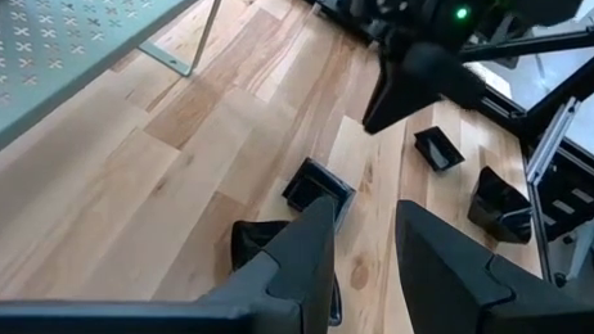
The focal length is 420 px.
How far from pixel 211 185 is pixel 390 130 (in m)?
0.268

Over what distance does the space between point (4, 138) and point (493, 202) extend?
1.650 ft

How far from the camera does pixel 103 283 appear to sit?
0.298m

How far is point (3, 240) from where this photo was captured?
28.8 centimetres

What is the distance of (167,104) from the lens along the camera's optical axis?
41.1cm

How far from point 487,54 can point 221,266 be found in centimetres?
52.5

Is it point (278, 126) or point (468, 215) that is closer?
point (278, 126)

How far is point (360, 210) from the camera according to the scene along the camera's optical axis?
0.439 m

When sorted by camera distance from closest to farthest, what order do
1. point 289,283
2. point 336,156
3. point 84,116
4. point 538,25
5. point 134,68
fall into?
point 289,283 → point 538,25 → point 84,116 → point 134,68 → point 336,156

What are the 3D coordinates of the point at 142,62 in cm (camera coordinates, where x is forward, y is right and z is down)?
(42.8, -15.4, -10.6)

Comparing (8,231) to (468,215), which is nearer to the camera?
(8,231)

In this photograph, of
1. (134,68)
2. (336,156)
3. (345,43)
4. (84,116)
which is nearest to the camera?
(84,116)

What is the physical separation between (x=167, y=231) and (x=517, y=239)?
413 mm

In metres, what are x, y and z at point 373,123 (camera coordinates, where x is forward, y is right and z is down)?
(0.396, 0.074, -0.042)

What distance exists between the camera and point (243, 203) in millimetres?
383

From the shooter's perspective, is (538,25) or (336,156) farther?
(336,156)

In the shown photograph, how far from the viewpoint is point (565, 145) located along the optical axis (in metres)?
0.726

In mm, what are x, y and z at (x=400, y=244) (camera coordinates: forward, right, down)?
(98, 25, 18)

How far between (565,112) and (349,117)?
0.375m

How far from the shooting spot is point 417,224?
3.47 inches

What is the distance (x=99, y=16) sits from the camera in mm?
247

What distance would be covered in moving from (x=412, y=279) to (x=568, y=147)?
0.799 metres

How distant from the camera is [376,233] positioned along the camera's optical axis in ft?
1.407
